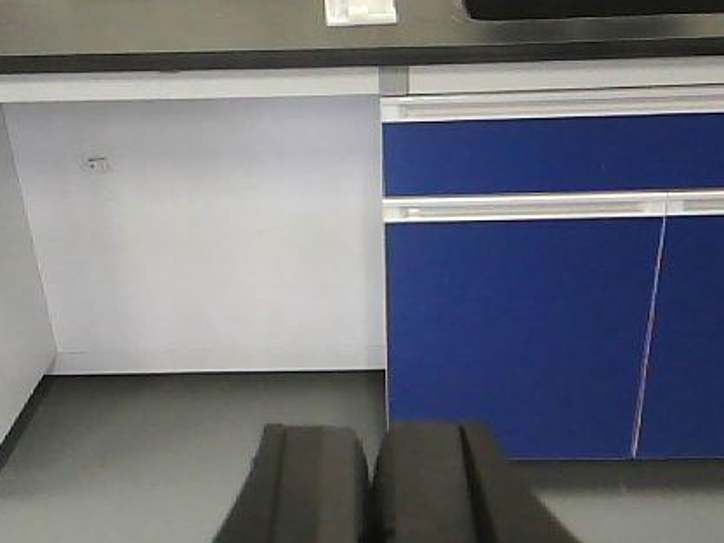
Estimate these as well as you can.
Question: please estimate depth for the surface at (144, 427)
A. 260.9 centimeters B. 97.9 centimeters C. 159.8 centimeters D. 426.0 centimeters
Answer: C

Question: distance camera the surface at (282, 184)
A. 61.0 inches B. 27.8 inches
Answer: A

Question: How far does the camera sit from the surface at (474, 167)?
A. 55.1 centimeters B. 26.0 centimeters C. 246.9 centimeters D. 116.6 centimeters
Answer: D

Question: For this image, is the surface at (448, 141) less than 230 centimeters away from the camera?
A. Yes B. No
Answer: A

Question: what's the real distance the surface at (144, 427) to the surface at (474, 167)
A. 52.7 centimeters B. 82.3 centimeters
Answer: B

